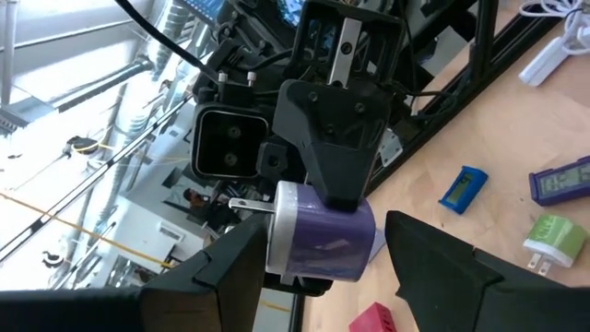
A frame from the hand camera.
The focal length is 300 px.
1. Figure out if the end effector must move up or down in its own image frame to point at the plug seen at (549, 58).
up
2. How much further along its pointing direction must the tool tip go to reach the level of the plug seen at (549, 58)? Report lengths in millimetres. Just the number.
305
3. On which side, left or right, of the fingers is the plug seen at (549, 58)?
right
